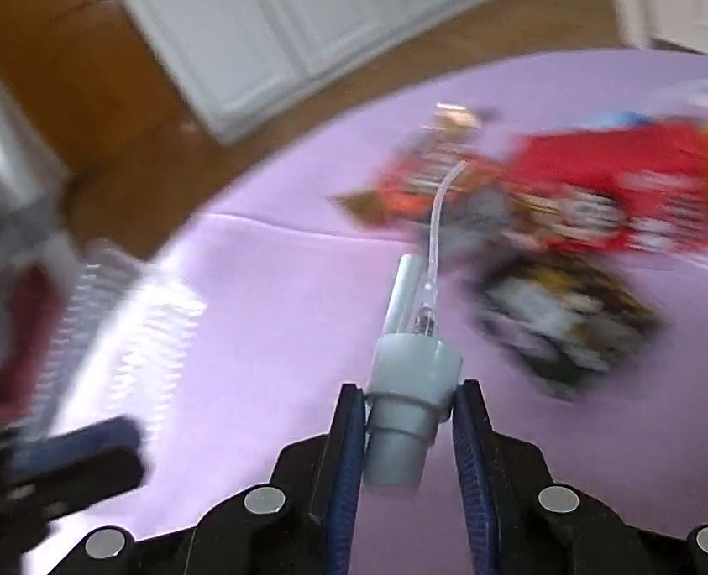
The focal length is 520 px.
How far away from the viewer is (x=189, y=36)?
1733 millimetres

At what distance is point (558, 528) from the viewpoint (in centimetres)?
6.9

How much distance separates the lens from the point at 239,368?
27.5cm

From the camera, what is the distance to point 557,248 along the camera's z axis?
0.22 m

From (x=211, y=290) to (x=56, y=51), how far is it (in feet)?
9.89

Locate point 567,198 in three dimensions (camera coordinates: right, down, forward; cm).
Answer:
(9.0, -3.8, 20.4)

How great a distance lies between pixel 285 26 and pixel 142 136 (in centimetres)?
146.9

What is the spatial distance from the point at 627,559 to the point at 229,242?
335 millimetres

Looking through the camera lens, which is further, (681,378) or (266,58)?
(266,58)

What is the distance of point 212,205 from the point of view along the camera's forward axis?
1.336 feet

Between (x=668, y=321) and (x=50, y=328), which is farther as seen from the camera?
(x=50, y=328)

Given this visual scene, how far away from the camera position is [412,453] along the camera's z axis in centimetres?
11.5

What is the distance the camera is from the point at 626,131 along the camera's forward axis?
0.19 metres

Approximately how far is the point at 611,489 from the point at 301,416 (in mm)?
140

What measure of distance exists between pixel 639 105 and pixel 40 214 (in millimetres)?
878

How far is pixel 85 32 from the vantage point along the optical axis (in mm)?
2451

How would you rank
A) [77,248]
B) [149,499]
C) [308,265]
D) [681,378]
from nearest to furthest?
1. [681,378]
2. [149,499]
3. [308,265]
4. [77,248]

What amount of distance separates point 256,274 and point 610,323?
214 millimetres

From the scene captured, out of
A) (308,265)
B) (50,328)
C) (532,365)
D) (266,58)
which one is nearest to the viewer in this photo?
(532,365)

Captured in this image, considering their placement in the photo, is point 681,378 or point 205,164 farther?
point 205,164

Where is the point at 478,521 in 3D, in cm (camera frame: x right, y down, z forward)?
(2.1, 4.1, 8.1)

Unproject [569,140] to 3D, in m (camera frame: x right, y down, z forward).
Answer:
(0.092, -0.064, 0.205)

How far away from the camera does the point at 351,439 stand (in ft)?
0.34
